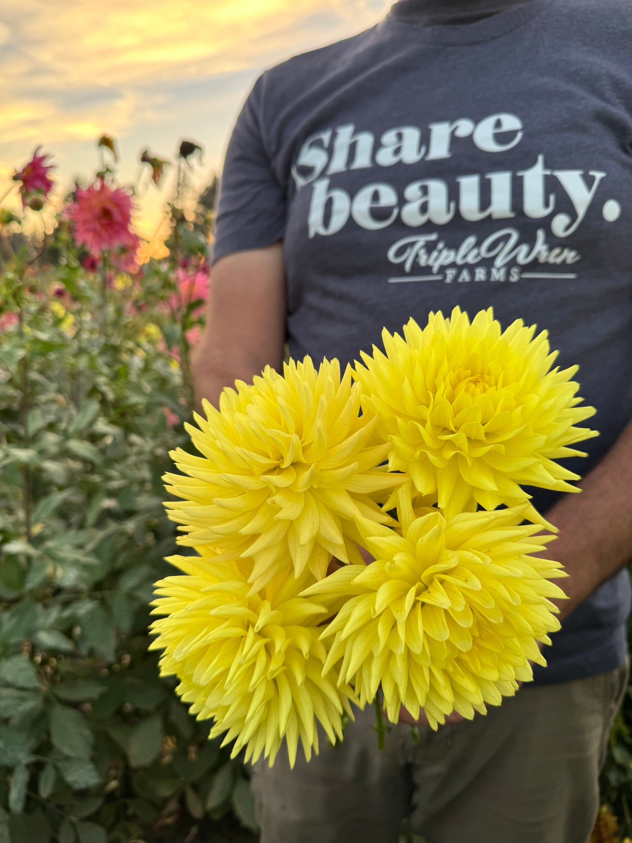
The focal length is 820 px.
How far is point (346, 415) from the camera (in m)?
0.612
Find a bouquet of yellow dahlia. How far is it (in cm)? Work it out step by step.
Location: (382, 503)
Opposite edges: (193, 712), (550, 351)
Apparent size = √((550 - 193)² + (712 - 351)²) = 508 px
True size ≈ 37.9 cm
Depth = focal length × true size / apparent size = 820 × 37.9 / 508 = 61.2 cm
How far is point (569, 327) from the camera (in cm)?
97.7
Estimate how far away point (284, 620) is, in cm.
63.3
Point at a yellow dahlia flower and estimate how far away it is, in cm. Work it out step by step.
Location: (442, 610)
Opposite edges: (326, 663), (556, 562)
Apparent size = √((556 - 326)² + (663 - 562)²) = 251 px
True size ≈ 18.5 cm
Depth = focal length × true size / apparent size = 820 × 18.5 / 251 = 60.4 cm
